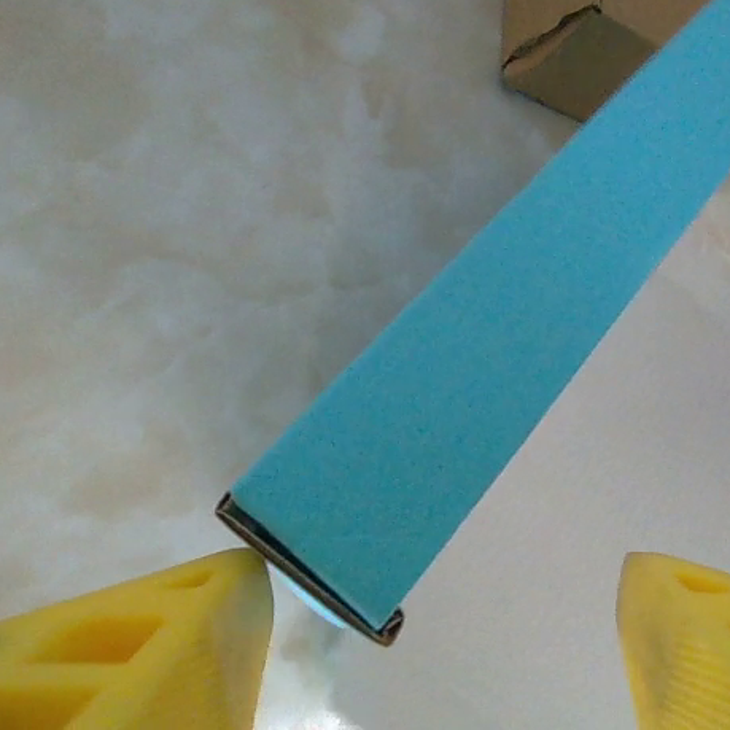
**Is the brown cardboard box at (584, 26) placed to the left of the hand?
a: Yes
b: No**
b

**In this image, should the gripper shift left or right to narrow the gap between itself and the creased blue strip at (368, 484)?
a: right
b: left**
b

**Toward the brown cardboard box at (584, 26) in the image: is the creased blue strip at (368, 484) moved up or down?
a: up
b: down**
a

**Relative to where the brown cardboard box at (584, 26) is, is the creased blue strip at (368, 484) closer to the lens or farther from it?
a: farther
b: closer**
b

